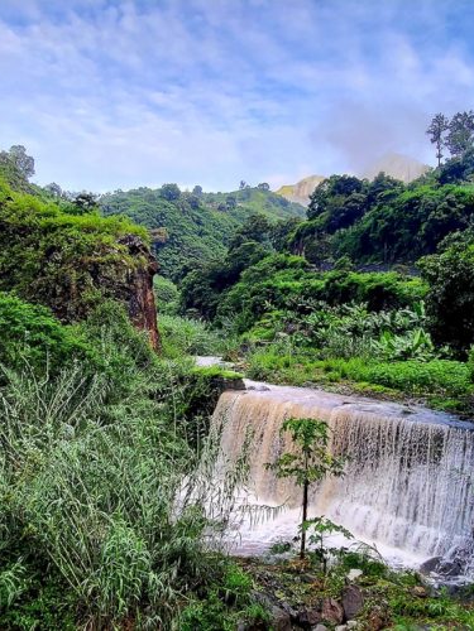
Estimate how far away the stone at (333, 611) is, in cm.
463.7
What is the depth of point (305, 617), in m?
4.50
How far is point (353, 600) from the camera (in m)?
4.86
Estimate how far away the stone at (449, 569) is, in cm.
610.9
